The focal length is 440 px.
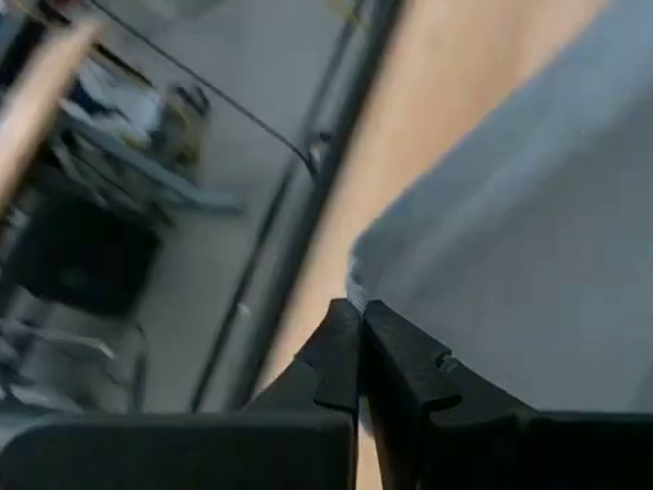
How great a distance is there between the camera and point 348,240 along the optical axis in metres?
0.41

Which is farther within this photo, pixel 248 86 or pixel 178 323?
pixel 248 86

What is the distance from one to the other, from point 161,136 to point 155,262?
88.7 centimetres

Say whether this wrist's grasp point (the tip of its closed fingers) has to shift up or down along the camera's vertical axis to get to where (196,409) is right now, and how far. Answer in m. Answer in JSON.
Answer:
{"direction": "down", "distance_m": 0.637}

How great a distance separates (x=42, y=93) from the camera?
5.330 feet

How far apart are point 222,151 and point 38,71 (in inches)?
35.89

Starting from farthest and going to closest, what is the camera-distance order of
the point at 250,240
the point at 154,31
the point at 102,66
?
the point at 154,31, the point at 102,66, the point at 250,240

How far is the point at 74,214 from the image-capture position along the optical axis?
2.11 m

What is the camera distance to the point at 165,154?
8.913 feet

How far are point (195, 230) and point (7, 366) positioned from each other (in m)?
1.33

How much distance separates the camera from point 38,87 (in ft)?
5.58

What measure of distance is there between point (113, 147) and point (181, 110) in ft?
3.14

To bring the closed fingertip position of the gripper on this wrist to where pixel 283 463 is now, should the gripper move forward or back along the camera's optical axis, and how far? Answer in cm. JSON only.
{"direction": "back", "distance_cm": 7.4}

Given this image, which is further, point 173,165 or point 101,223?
point 173,165

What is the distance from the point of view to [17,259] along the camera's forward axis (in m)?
1.98

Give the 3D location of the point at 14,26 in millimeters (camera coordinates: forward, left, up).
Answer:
(2202, 1576, 1102)

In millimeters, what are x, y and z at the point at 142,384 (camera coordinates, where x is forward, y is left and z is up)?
(2032, 859, -651)

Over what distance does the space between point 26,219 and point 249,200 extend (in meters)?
1.04

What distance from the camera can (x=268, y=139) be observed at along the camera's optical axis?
2.22 meters

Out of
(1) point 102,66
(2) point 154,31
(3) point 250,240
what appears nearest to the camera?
(3) point 250,240

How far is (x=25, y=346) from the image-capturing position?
95.90 inches

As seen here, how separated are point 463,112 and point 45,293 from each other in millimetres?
2245

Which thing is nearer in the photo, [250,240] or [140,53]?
[250,240]

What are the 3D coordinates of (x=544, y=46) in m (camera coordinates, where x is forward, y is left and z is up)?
(0.370, -0.184, 0.166)

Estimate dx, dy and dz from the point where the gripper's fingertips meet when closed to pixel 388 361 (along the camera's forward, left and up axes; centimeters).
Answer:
(-3.3, -0.1, 0.0)

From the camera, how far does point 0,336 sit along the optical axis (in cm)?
221.6

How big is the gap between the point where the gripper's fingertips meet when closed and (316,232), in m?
0.34
